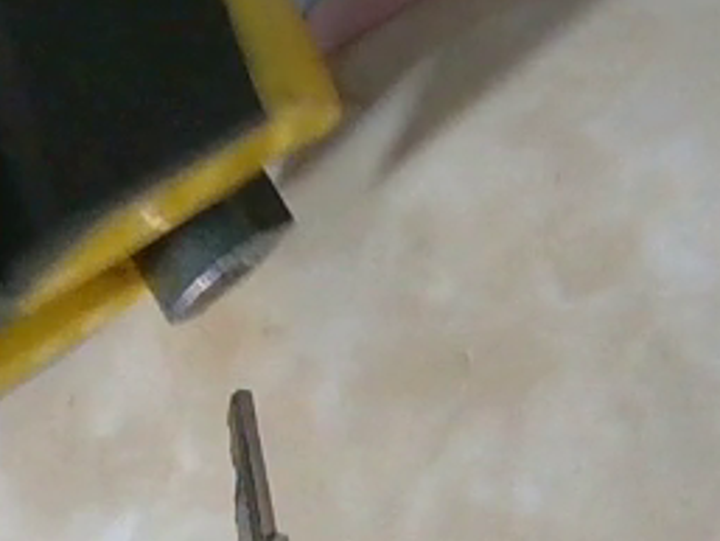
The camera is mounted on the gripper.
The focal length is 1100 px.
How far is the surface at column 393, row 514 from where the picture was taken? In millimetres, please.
154
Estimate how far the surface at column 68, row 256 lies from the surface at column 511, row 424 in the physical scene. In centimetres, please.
6.2
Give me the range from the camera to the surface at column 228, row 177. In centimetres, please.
14.1
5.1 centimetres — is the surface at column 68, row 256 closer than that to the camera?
no
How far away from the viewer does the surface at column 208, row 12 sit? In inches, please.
5.3
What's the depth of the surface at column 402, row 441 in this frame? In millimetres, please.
157
